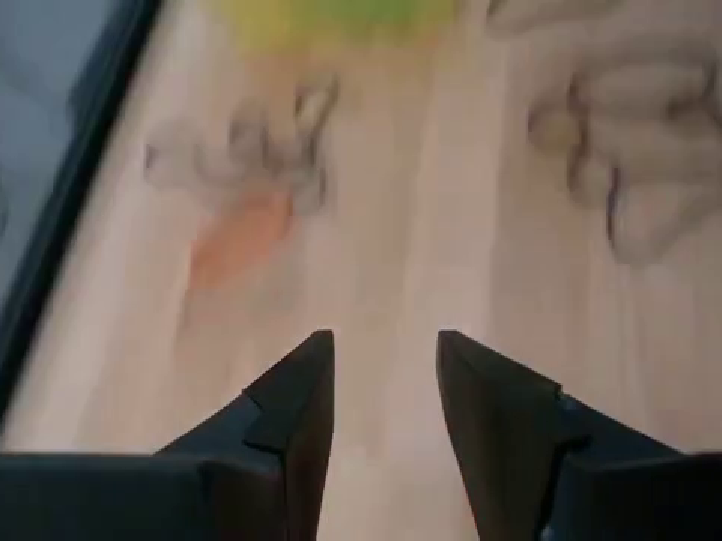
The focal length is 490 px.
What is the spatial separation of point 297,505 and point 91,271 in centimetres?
32.8

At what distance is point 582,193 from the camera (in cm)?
26.2

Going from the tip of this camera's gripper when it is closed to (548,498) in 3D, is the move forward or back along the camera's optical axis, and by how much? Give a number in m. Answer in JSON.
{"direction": "back", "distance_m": 0.046}

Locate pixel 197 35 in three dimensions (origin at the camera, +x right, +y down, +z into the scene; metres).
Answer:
(-0.134, -0.193, 0.395)

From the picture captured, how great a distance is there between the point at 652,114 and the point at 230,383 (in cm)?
27.7

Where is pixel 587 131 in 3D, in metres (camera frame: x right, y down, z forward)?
(0.125, -0.077, 0.273)

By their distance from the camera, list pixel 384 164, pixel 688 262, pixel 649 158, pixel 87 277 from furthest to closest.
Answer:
pixel 87 277
pixel 384 164
pixel 649 158
pixel 688 262

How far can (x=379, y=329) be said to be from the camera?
267 mm

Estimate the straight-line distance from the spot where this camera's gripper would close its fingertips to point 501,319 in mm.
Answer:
156

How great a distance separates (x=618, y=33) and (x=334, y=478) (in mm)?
299

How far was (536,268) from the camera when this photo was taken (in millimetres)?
255

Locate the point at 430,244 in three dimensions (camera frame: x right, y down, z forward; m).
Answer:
(0.039, -0.015, 0.276)

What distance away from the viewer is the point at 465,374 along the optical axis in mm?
91

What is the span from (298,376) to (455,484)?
18.0cm

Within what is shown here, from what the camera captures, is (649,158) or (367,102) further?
(367,102)

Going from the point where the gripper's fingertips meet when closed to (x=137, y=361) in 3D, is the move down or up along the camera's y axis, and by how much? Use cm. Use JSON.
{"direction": "down", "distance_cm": 3.7}

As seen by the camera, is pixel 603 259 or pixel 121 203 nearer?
pixel 603 259

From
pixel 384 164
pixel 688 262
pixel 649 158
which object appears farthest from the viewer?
pixel 384 164

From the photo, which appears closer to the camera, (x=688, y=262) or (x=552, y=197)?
(x=688, y=262)

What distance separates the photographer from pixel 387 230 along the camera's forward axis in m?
0.287

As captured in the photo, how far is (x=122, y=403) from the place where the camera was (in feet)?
0.969

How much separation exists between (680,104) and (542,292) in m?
0.128

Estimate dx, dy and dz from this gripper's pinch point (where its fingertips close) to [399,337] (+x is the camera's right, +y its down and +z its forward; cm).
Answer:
(1.4, 1.6, 15.3)

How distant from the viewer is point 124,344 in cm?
31.0

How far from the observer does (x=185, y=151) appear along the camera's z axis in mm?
353

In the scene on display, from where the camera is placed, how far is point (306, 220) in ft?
0.999

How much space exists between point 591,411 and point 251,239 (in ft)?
0.873
